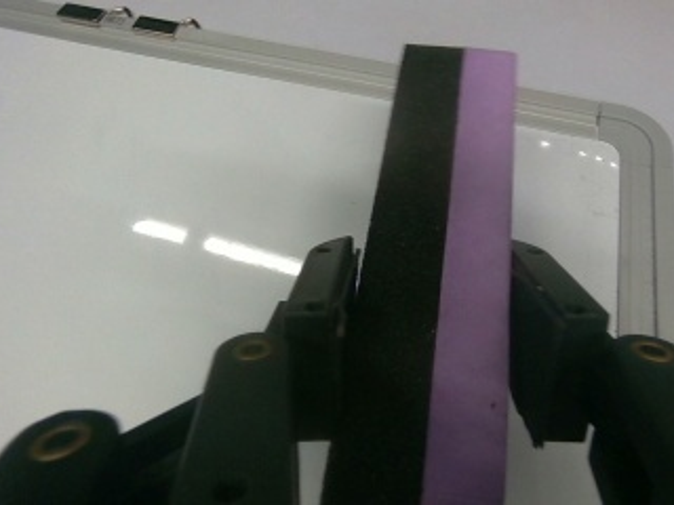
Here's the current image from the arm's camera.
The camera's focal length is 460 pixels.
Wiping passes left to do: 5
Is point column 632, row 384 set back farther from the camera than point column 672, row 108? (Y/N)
N

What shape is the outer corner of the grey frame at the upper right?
The corner is rounded.

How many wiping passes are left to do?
There are 5 wiping passes left to do.

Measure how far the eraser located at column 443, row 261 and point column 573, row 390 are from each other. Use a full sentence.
distance from the eraser located at column 443, row 261 to point column 573, row 390 is roughly 0.031 m

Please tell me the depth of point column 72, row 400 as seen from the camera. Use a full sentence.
The depth at point column 72, row 400 is 0.131 m.

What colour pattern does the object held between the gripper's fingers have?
It has two lengthwise bands, one black and one purple.

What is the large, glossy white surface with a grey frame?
A whiteboard

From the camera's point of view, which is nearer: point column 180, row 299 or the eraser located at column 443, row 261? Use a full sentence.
The nearer to the camera, of point column 180, row 299 and the eraser located at column 443, row 261, is the eraser located at column 443, row 261.

